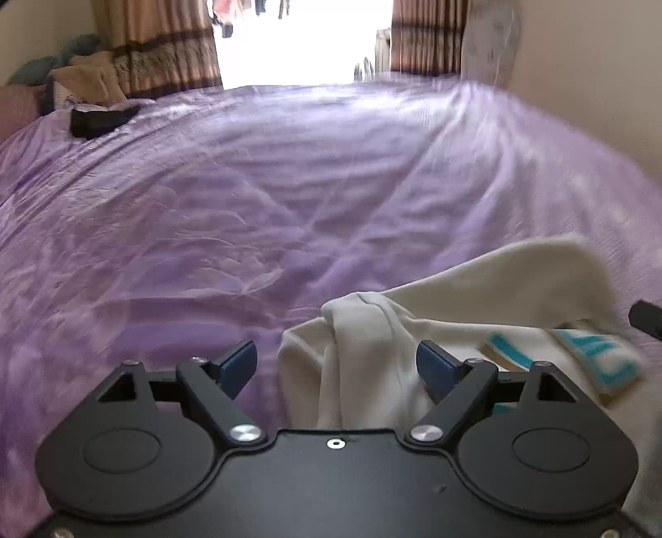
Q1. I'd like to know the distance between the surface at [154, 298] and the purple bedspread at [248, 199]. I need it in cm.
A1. 15.9 cm

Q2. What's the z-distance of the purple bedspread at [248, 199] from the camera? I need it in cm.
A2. 33.3 cm

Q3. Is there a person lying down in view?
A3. No, nobody is visible.

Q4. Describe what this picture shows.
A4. A bed with a shiny purple cover has a crumpled off-white cloth on it near a black gripper, with curtains and a bright opening in the background.

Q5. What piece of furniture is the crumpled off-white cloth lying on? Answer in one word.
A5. Bed

